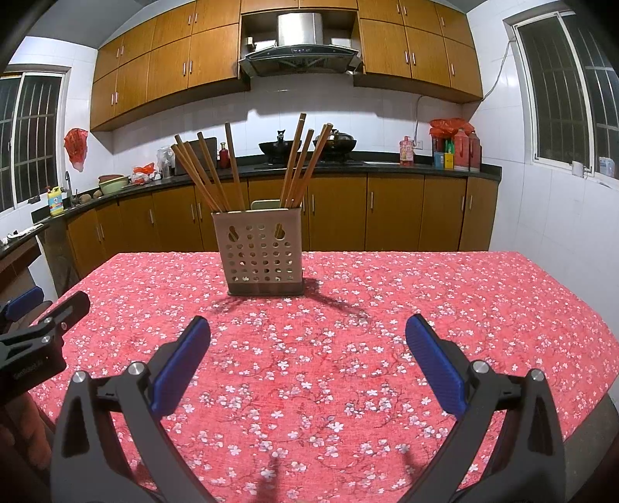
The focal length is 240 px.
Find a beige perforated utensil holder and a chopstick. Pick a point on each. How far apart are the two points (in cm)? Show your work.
Beige perforated utensil holder: at (259, 243), depth: about 34.7 cm
Chopstick: at (284, 187), depth: about 31.5 cm
Difference across the image: about 8.5 cm
Depth difference = 34.7 - 31.5 = 3.2 cm
Distance = sqrt(difference across the image^2 + depth difference^2) = sqrt(8.5^2 + 3.2^2) = 9.1 cm
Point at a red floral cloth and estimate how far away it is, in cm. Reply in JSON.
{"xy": [308, 399], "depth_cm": 20.5}
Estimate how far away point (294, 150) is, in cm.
28.6
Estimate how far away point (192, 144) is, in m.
1.78
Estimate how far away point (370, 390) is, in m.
0.21
